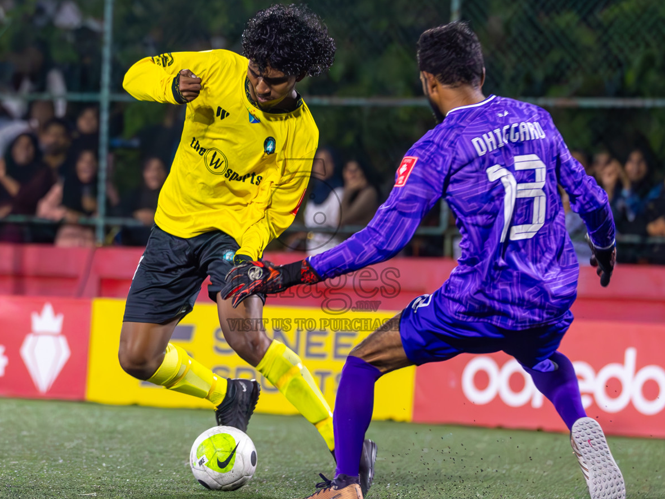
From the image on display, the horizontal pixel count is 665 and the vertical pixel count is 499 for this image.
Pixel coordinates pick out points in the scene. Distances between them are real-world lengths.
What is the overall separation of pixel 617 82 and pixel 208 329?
14.4 feet

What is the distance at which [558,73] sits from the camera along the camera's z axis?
17734 millimetres

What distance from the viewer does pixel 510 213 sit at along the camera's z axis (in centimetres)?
761

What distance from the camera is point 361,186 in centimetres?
1749

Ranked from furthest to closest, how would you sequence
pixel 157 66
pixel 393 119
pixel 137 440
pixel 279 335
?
1. pixel 393 119
2. pixel 279 335
3. pixel 137 440
4. pixel 157 66

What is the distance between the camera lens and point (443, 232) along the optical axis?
1721 cm

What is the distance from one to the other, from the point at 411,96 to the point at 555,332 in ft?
36.6

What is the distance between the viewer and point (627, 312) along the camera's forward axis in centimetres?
1651

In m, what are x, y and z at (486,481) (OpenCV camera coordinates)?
(0.79, 1.18, 10.38)

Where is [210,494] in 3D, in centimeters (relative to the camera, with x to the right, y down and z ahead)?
(-55, 110, 909)

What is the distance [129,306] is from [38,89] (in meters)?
10.5

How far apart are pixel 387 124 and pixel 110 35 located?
265cm

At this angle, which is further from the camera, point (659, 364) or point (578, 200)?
point (659, 364)

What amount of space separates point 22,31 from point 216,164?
1096cm

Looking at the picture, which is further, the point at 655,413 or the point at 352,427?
the point at 655,413

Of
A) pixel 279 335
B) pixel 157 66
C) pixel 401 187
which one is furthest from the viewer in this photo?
pixel 279 335

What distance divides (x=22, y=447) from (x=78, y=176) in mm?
7787

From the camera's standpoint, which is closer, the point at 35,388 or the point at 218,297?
the point at 218,297

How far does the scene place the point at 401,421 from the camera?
14.9 m

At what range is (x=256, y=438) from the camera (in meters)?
12.9

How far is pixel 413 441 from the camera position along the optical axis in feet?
43.5

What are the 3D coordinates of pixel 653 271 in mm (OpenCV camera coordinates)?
(2592, 175, 16447)

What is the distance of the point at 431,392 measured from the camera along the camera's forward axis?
48.9 ft
